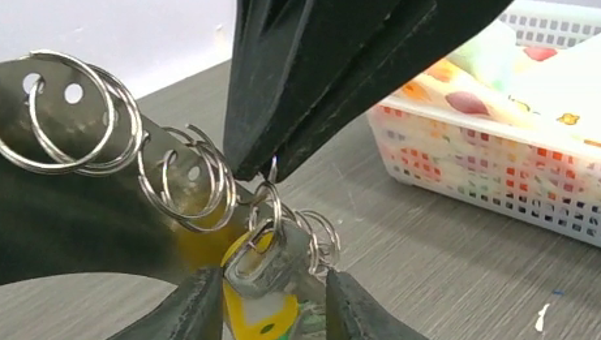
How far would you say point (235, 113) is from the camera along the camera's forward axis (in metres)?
0.146

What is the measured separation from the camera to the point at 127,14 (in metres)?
0.725

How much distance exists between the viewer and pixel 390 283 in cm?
42.5

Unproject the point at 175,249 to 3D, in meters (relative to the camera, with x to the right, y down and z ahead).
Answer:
(-0.034, 0.021, 0.149)

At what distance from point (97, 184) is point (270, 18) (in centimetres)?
5.7

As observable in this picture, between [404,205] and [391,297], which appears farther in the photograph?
[404,205]

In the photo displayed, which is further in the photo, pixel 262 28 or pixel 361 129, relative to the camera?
pixel 361 129

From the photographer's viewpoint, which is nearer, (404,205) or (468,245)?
(468,245)

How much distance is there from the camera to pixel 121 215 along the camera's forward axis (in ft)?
0.460

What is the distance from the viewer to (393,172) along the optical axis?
0.523 m

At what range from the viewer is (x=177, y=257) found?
0.491 ft

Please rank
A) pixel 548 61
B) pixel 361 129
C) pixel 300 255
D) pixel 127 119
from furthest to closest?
pixel 361 129, pixel 548 61, pixel 300 255, pixel 127 119

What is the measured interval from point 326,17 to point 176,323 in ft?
0.209

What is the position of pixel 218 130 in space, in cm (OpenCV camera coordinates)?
(-9.4, -4.4, 64.6)

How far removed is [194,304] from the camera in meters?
0.111

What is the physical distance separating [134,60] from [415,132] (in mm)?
442

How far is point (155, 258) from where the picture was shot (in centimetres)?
14.7

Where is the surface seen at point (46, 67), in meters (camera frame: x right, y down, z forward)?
(-0.056, -0.023, 0.123)

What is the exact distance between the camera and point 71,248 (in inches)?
5.39

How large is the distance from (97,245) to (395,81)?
0.084 meters

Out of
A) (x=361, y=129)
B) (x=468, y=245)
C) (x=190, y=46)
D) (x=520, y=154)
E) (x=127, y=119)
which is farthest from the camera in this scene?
(x=190, y=46)

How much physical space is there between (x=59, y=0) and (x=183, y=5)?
0.171 meters

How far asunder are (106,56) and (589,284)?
601 mm
